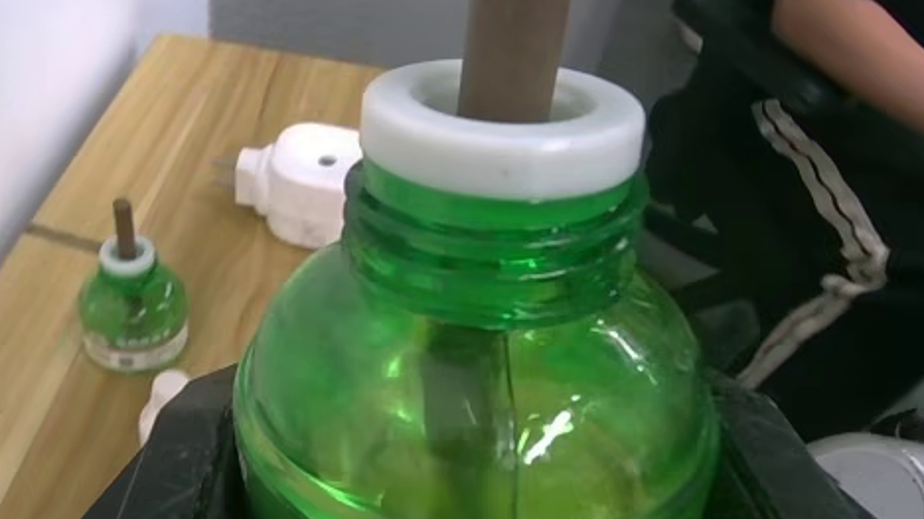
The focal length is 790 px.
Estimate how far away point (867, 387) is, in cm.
89.6
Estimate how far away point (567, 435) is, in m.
0.06
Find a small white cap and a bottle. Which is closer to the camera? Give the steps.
Small white cap: pixel (147, 255), depth ≈ 30.5 cm
Bottle: pixel (480, 427), depth ≈ 6.3 cm
Depths: 6.3 < 30.5
Closer: bottle
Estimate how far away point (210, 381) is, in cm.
8.2
